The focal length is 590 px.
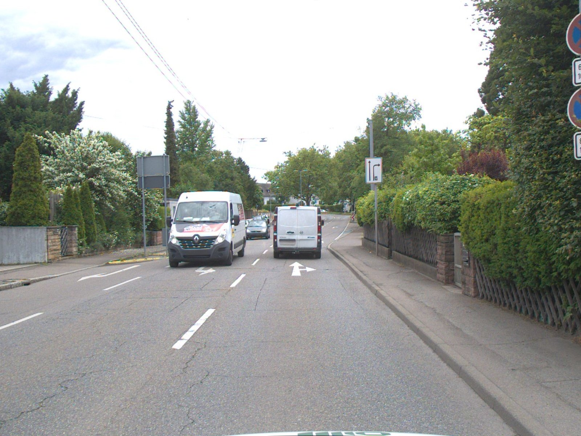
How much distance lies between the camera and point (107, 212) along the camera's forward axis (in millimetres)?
28433

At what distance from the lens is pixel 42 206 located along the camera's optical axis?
2208cm

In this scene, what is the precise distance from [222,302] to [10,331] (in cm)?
348

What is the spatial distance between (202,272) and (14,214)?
30.4ft

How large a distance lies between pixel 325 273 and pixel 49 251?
1093cm

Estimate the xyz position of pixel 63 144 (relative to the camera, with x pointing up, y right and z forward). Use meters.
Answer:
(3.41, -10.98, 28.85)

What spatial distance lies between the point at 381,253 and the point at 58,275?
1086 centimetres

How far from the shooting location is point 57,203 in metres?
24.7

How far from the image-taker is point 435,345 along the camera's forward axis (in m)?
6.81

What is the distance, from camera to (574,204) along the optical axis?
5.74 m

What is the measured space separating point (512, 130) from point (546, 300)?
6.96 feet

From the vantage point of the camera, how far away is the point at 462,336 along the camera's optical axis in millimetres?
6850

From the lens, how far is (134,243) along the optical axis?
3206 centimetres

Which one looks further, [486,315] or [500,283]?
[500,283]

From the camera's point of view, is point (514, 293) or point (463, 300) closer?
point (514, 293)

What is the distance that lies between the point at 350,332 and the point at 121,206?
24265 mm

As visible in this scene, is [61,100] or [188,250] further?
[61,100]

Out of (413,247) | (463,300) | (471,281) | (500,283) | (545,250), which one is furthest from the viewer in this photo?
(413,247)

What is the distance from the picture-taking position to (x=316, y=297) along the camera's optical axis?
1112cm

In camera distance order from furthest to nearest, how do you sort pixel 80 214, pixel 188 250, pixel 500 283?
pixel 80 214
pixel 188 250
pixel 500 283

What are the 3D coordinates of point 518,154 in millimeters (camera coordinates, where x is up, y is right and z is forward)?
(736, 2796, 7071)

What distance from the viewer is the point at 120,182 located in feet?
96.3

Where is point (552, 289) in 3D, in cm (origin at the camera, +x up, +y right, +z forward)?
(-86, 333, 732)
